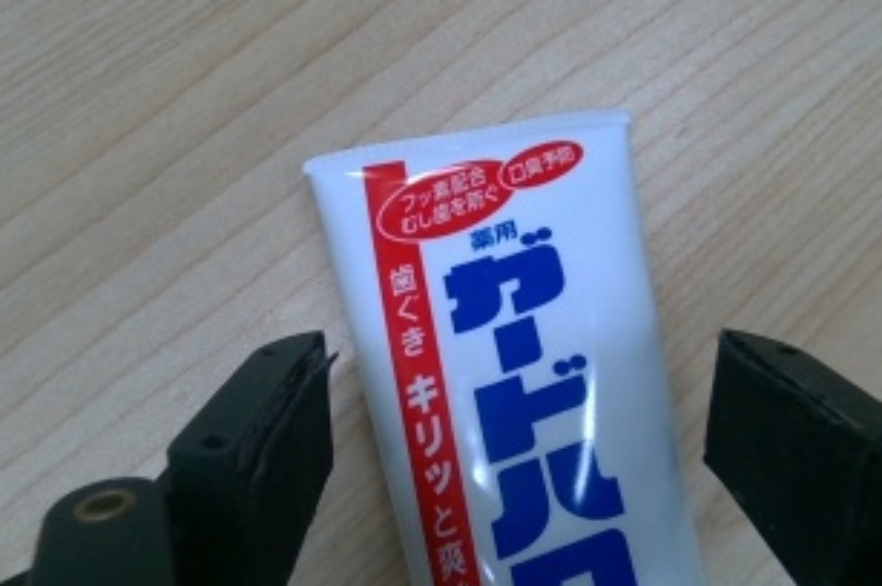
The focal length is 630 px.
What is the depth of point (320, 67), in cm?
12.5
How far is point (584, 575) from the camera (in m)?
0.09
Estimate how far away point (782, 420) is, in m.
0.08
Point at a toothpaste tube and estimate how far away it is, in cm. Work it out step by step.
Location: (481, 219)
Opposite edges: (381, 439), (664, 393)
Span in pixels = sqrt((664 - 381)**2 + (439 - 393)**2) = 287 px
Real span ~ 4.6 cm
Depth = focal length * real span / span in pixels = 630 * 4.6 / 287 = 10.1 cm
